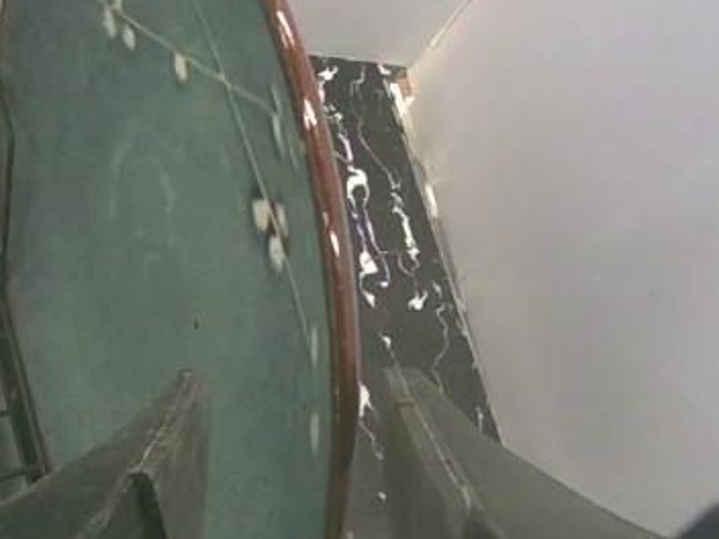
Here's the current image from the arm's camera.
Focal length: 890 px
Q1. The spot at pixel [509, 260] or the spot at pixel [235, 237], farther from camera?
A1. The spot at pixel [509, 260].

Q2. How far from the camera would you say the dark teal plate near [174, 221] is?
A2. About 205mm.

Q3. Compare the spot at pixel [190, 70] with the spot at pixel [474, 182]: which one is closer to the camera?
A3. The spot at pixel [190, 70].

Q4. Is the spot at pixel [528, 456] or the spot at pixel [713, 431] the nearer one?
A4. The spot at pixel [713, 431].

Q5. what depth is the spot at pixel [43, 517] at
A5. About 82mm.

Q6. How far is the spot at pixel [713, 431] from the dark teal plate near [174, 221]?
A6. About 449mm.

